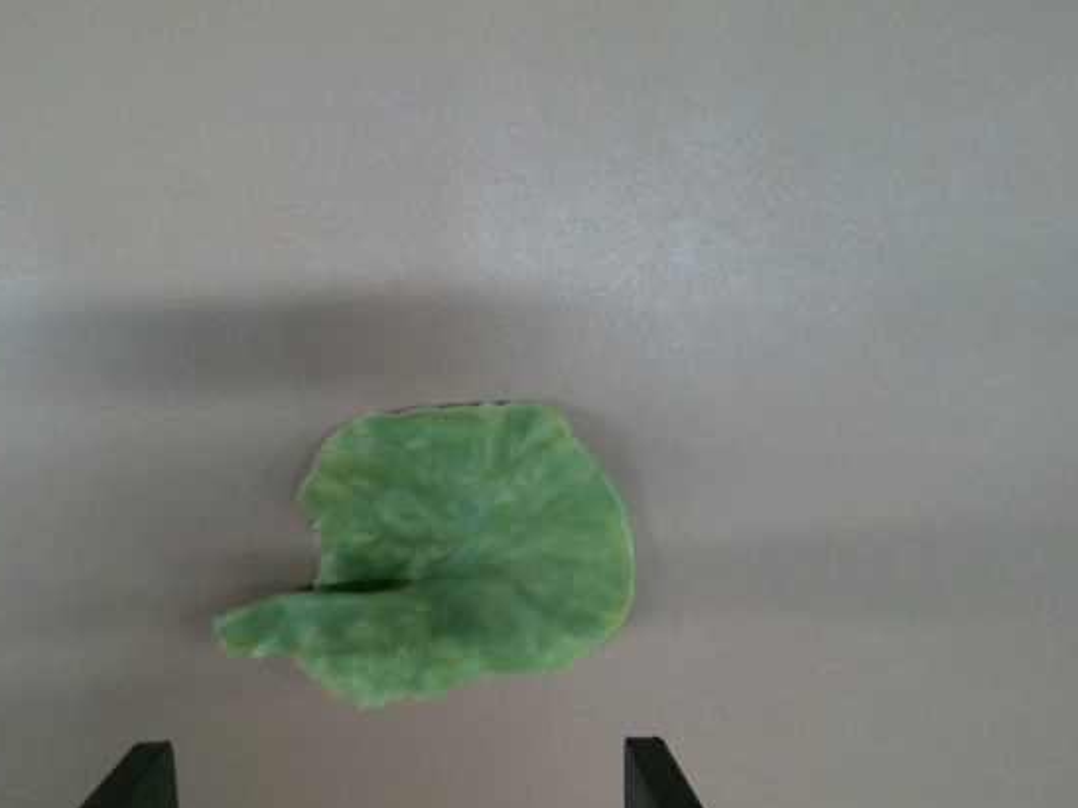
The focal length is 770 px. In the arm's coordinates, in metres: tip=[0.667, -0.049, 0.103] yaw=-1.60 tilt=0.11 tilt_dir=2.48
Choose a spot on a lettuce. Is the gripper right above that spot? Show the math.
Lettuce: pixel (454, 552)
Going straight down, the gripper lands at: (437, 579)
Gap right in the image ≈ 0.006 m
Gap up in the image ≈ 0.009 m
Image right, in the arm's axes = (cos(yaw), sin(yaw)) = (cos(-1.60), sin(-1.60)) = (-0.029, -1.000)
Image up, in the arm's axes = (-sin(yaw), cos(yaw)) = (1.000, -0.029)
Move = gap right · image right + gap up · image up = 0.006 · (-0.029, -1.000) + 0.009 · (1.000, -0.029) = (0.009, -0.006) m
New position = tip + move = (0.667, -0.049) + (0.009, -0.006) = (0.676, -0.055) m
Distance to move = √(0.009² + (-0.006)²) = 0.011 m
Lined up (within 0.02 m)? 0.011 < 0.02, so yes
